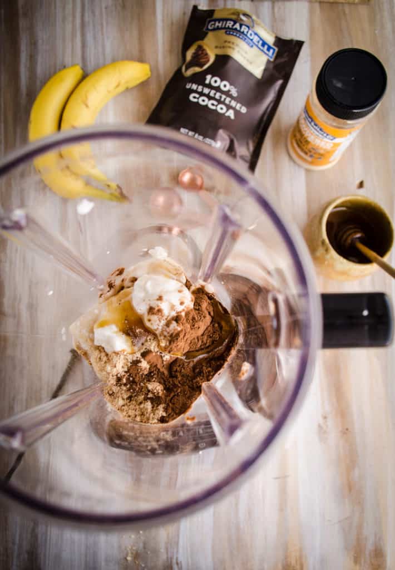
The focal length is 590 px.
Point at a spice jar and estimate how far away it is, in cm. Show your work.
Location: (336, 107)
Edge pixels: (302, 165), (370, 53)
Size in pixels = √((370 - 302)² + (165 - 53)²) = 131 px
Real size ≈ 13.4 cm
Distance from the camera = focal length × real size / size in pixels = 590 × 13.4 / 131 = 60.4 cm
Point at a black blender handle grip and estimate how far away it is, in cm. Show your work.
Location: (356, 319)
Edge pixels: (323, 319), (393, 320)
Size in pixels = √((393 - 323)² + (320 - 319)²) = 70 px
Real size ≈ 5.5 cm
Distance from the camera = focal length × real size / size in pixels = 590 × 5.5 / 70 = 46.4 cm
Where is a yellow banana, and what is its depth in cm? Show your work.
Location: (51, 125)
Edge pixels: (49, 79), (70, 197)
Size in pixels = √((70 - 49)² + (197 - 79)²) = 120 px
Real size ≈ 13.7 cm
Distance from the camera = focal length × real size / size in pixels = 590 × 13.7 / 120 = 67.4 cm
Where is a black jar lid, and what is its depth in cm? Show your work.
Location: (351, 84)
Edge pixels: (327, 112), (374, 55)
Size in pixels = √((374 - 327)² + (112 - 55)²) = 74 px
Real size ≈ 7.4 cm
Distance from the camera = focal length × real size / size in pixels = 590 × 7.4 / 74 = 59.0 cm
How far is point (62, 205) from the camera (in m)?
0.546
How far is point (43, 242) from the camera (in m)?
0.535
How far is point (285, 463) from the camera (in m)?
0.664
